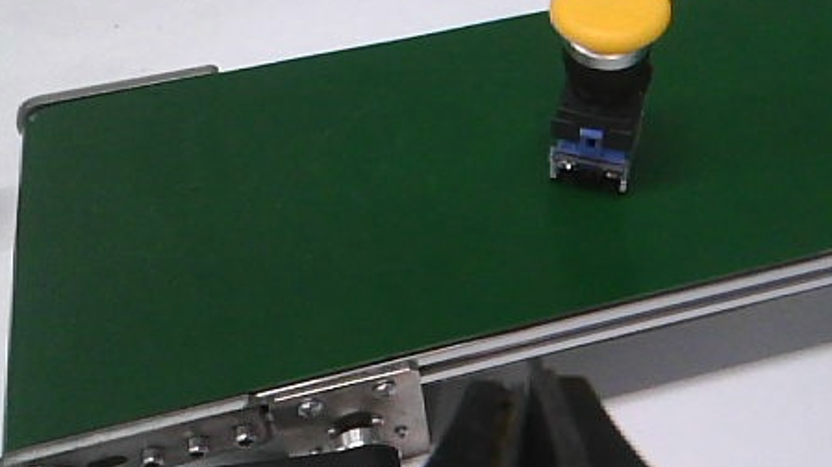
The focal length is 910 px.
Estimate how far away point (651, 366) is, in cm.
37.1
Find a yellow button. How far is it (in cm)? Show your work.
Position in the image: (608, 8)
Edges: (551, 10), (669, 10)
Size in the image = 669 - 551 = 118 px
True size ≈ 3.6 cm
Distance from the camera = focal length × true size / size in the image = 910 × 3.6 / 118 = 27.8 cm
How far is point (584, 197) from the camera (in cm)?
33.7
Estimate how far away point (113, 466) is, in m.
0.289
